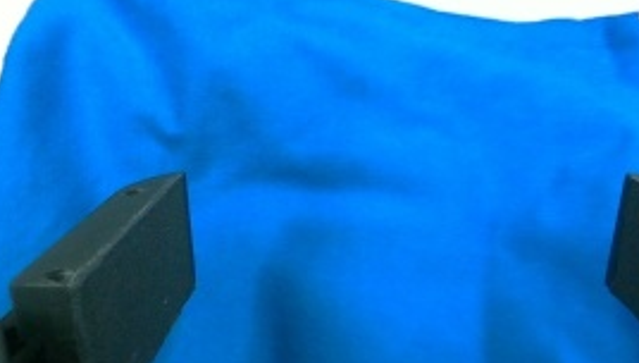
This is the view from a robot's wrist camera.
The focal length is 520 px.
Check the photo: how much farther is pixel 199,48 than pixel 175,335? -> 2.0 inches
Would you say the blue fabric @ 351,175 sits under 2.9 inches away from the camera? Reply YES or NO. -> NO
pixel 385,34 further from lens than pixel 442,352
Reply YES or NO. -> YES
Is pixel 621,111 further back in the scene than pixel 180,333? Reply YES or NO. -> YES
